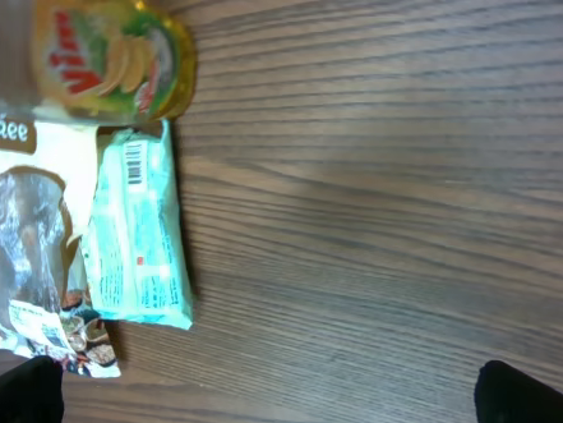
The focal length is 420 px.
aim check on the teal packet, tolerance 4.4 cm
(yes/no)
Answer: no
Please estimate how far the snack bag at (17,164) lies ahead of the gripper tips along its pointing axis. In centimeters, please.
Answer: 18.1 cm
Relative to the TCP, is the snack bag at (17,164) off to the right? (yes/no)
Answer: no
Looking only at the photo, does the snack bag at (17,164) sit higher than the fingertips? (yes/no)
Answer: yes
